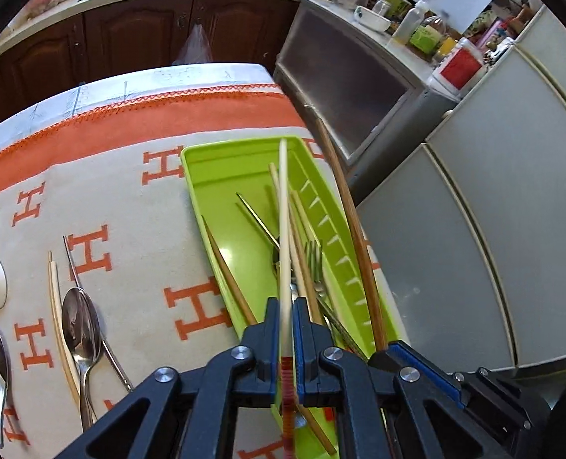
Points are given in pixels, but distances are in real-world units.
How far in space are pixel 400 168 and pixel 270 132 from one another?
37.9 centimetres

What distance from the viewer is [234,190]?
237 mm

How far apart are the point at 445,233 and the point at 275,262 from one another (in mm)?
432

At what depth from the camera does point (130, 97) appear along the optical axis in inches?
10.33

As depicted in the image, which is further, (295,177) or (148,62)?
(148,62)

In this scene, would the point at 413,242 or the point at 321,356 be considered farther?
the point at 413,242

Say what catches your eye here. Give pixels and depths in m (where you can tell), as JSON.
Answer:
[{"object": "green tray", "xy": [220, 173], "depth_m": 0.228}, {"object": "counter", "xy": [132, 221], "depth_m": 0.194}, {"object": "pale chopstick", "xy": [283, 213]}]

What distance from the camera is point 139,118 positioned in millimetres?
246

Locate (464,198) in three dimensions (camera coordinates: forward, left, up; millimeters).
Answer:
(397, -367, 68)

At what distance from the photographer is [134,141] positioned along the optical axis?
0.230m

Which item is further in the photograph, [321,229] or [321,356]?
[321,229]

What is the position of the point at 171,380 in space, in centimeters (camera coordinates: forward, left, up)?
(6.1, 3.6, -4.7)

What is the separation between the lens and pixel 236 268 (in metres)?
0.204

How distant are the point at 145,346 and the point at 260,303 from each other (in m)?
0.102

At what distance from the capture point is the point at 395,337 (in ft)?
0.563

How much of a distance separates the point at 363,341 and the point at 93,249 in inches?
10.26

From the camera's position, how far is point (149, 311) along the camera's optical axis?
16.7 cm

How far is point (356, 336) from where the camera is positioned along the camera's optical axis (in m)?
0.206
